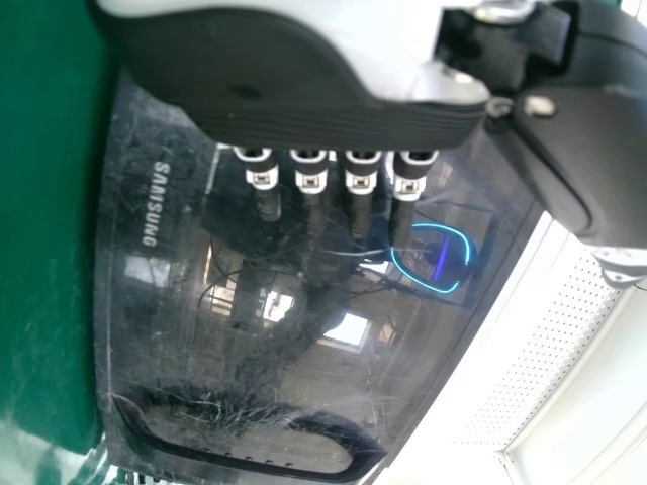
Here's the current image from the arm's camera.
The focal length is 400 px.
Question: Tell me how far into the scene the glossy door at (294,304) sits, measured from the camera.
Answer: In camera coordinates, the glossy door at (294,304) has a depth of 24.1 centimetres.

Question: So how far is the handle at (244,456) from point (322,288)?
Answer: The handle at (244,456) and point (322,288) are 15.1 centimetres apart.

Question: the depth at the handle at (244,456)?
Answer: In camera coordinates, the handle at (244,456) has a depth of 26.7 centimetres.

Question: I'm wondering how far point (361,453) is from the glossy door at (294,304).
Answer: Taking depth into account, the glossy door at (294,304) and point (361,453) are 16.3 centimetres apart.

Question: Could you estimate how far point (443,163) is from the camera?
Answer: The range from the camera to point (443,163) is 20.7 centimetres.

